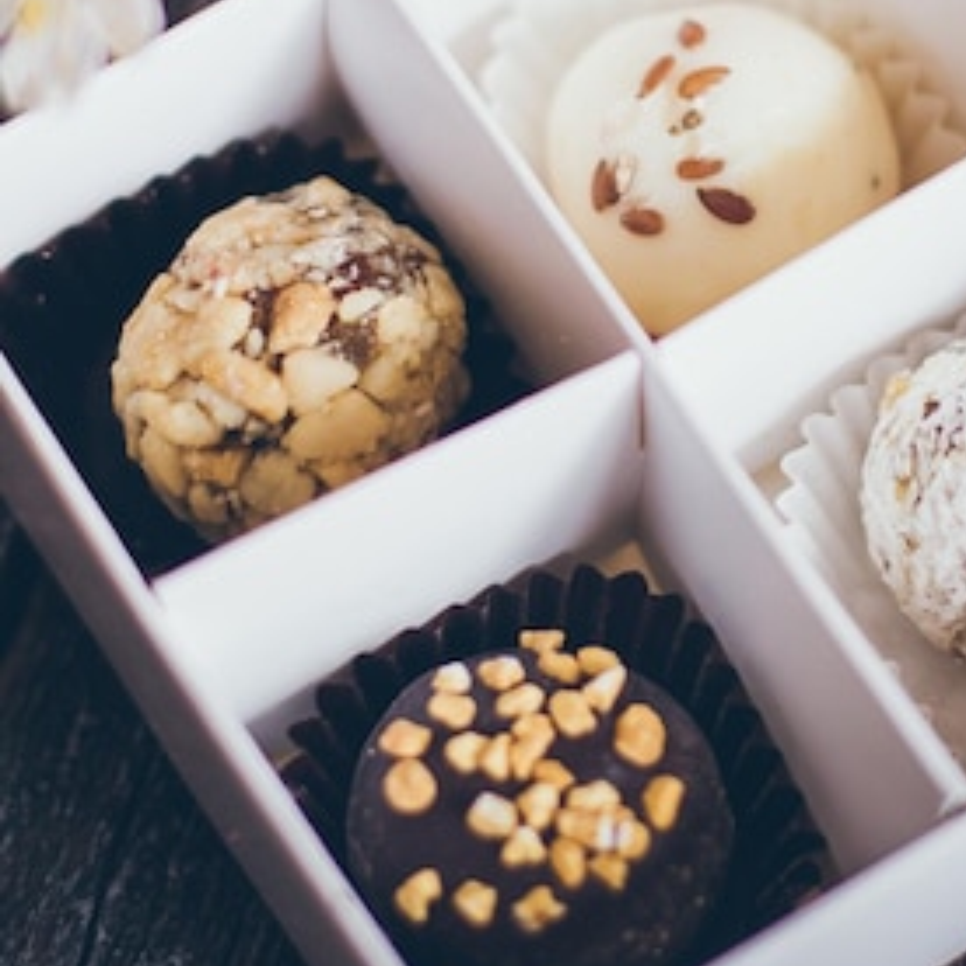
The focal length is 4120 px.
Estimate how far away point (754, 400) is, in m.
0.374
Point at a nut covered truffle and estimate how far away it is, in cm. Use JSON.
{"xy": [540, 820], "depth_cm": 34.3}
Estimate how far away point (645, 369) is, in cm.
35.9
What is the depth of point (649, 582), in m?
0.377
